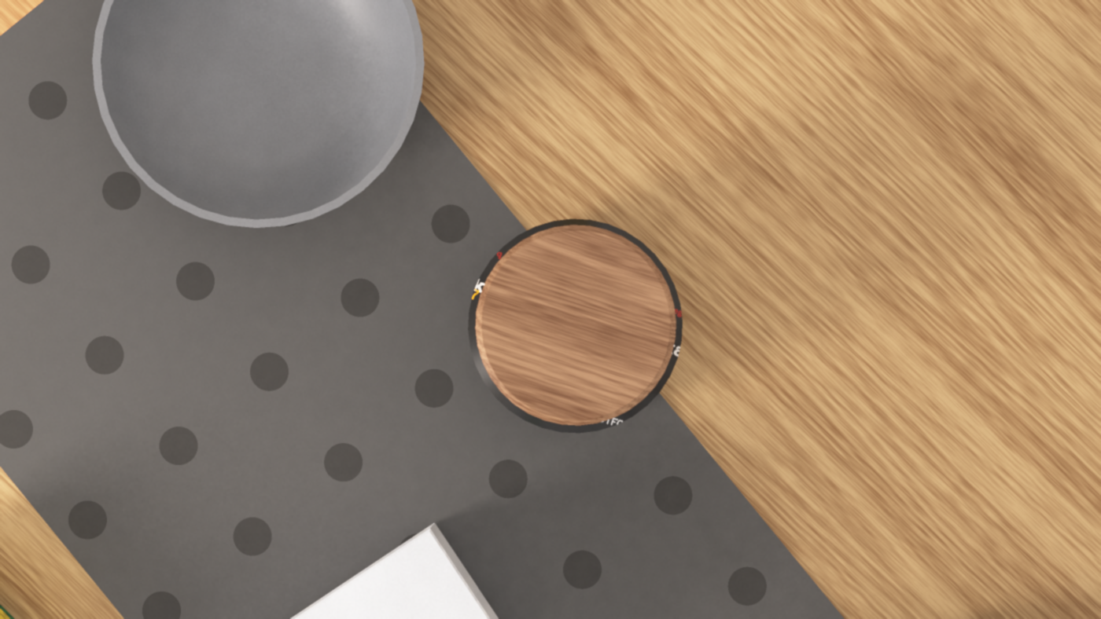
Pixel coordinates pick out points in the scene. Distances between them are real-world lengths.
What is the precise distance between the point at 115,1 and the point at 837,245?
280 mm

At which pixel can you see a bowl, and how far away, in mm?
(258, 100), 1277 mm

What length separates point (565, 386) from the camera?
1.15 meters

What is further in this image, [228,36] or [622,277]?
[228,36]

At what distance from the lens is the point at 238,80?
1.28m

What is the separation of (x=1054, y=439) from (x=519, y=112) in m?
0.23

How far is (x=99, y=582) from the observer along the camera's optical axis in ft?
4.19

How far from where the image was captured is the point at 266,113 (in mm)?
1276

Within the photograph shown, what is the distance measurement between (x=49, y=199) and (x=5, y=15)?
80.1 cm

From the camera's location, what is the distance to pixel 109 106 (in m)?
1.25

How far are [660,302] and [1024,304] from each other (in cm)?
19.1

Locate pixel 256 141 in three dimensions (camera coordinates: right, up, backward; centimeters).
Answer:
(-10.9, 6.3, -127.6)

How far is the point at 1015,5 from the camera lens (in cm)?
128.2

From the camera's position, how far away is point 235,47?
1.28 m

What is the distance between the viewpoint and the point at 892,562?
1278mm

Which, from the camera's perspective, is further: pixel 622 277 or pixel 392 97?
pixel 392 97

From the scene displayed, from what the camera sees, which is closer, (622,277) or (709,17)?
(622,277)

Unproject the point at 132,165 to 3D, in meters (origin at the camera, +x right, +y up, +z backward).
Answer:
(-0.151, 0.052, -1.246)
